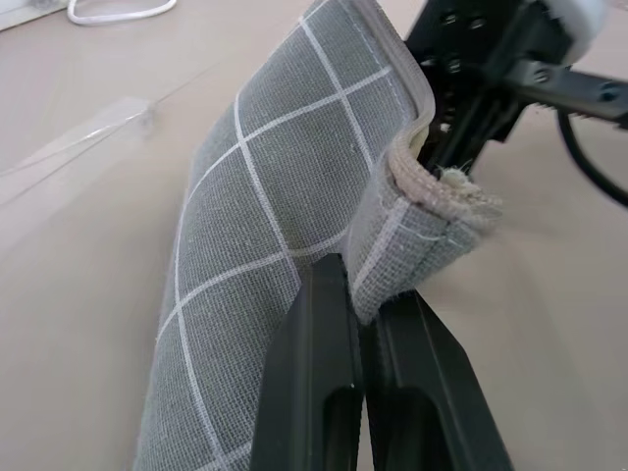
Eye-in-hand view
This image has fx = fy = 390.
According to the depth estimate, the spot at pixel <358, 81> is 0.116m from the camera.
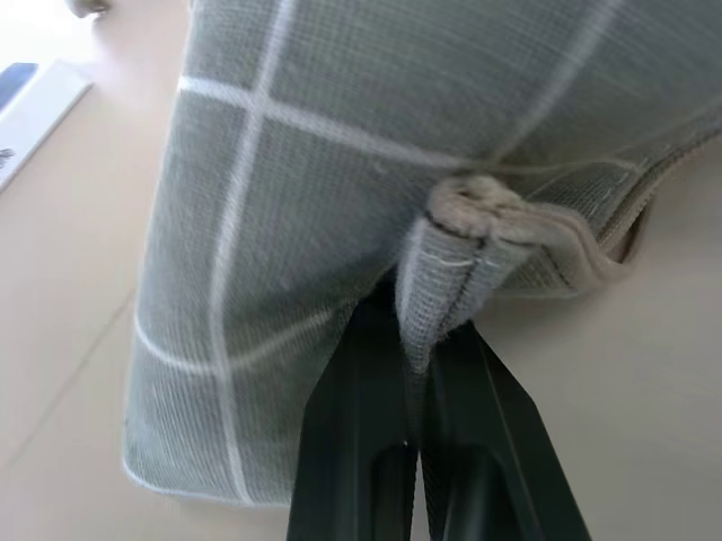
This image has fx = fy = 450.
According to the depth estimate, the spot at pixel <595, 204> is 0.090m from the camera.
